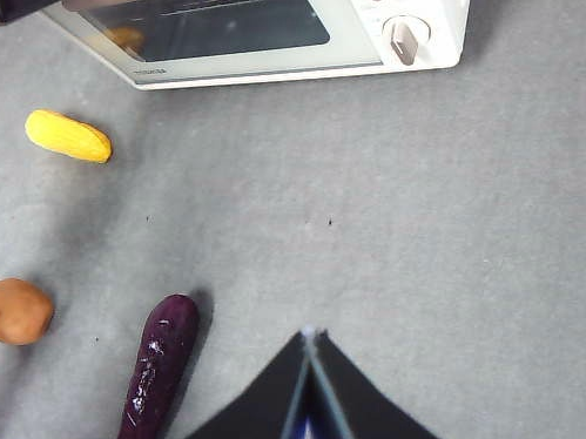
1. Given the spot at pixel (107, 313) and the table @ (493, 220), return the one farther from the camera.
the spot at pixel (107, 313)
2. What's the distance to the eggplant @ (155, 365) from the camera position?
46.5 centimetres
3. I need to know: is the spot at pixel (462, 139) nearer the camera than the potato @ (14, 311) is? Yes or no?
yes
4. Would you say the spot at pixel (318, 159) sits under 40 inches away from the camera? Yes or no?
yes
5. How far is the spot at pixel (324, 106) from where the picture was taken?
52.3 centimetres
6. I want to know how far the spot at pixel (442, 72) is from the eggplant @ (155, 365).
36.4 centimetres
